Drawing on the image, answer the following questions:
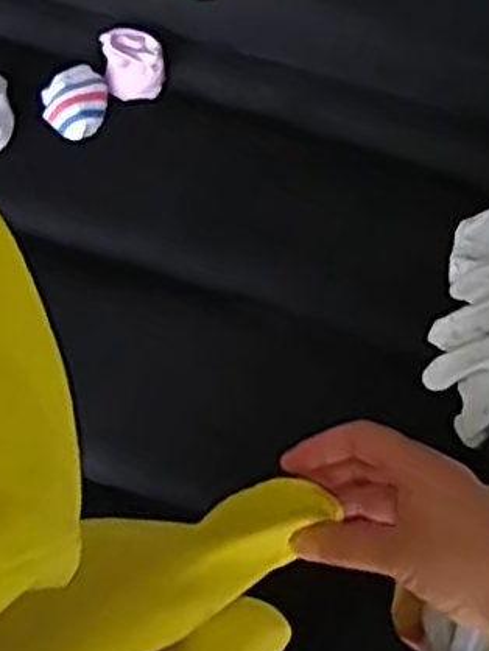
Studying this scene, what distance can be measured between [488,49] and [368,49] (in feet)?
0.39

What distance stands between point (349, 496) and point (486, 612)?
106mm

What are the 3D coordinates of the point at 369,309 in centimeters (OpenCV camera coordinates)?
(14.6, -2.1, 107.2)

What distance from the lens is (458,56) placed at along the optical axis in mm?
885

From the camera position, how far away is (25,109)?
1.08m

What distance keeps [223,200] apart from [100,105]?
18.2cm

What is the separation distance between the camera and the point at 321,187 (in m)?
1.08

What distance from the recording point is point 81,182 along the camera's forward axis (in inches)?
43.35

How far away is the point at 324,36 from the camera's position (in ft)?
3.04

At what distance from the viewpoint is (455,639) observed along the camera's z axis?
0.72 metres

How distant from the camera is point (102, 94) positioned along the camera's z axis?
3.499 ft

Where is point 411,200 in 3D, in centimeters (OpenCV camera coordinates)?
(19.3, -14.5, 104.9)

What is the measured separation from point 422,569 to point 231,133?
2.401 feet

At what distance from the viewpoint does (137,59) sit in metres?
1.04

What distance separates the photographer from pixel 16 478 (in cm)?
21.3

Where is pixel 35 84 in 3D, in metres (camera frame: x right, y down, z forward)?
(-0.249, -0.288, 1.090)

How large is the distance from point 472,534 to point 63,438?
28.2 centimetres
